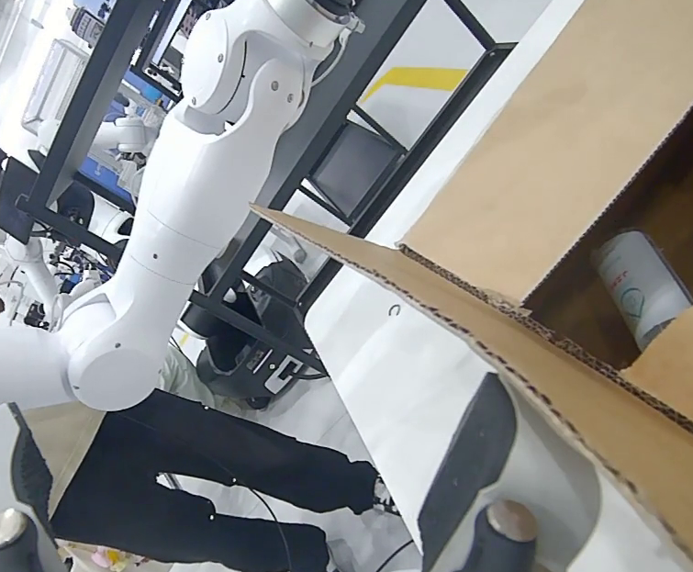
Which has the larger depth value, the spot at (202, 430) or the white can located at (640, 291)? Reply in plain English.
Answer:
The spot at (202, 430) is more distant.
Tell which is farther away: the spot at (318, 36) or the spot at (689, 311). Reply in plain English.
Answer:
Looks like the spot at (318, 36).
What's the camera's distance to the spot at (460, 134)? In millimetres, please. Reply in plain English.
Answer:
Its depth is about 659mm.
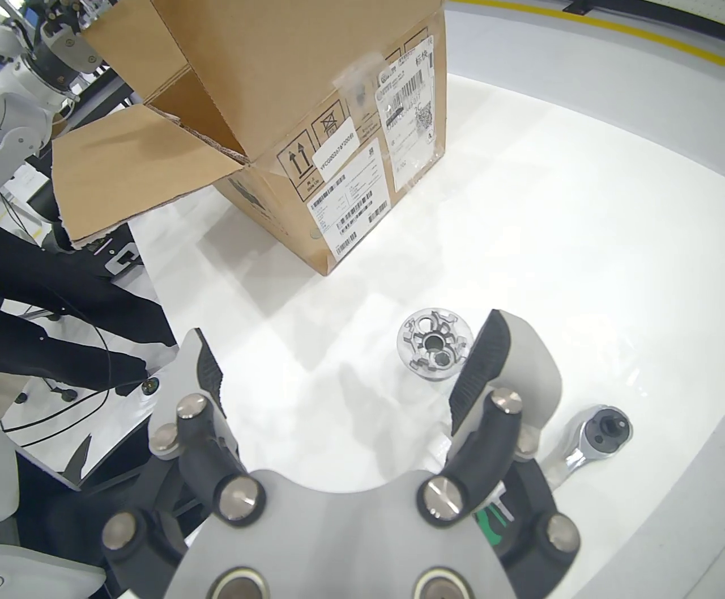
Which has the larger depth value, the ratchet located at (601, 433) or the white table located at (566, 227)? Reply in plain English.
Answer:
The white table is more distant.
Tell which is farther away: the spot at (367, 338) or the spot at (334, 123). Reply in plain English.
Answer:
Looks like the spot at (367, 338).
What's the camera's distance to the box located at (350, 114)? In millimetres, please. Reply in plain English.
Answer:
Its depth is about 227mm.
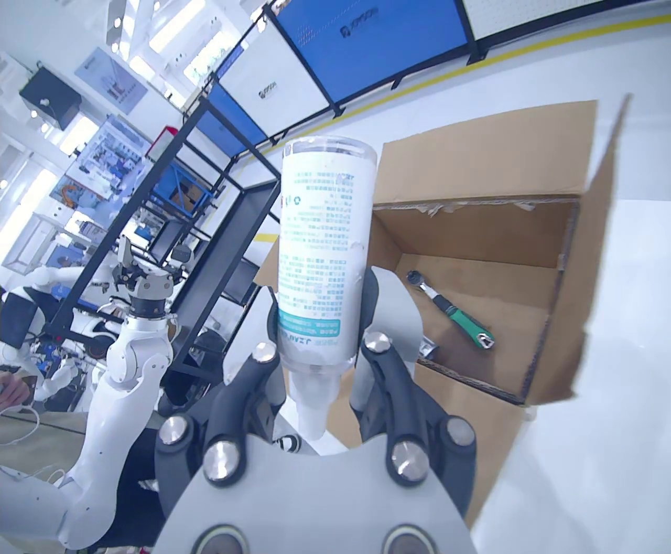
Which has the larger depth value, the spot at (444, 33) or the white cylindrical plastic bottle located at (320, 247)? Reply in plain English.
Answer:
The spot at (444, 33) is more distant.
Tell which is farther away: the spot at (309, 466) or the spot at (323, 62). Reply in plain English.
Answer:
Looks like the spot at (323, 62).
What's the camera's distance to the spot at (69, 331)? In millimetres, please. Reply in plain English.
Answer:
Its depth is about 630mm.
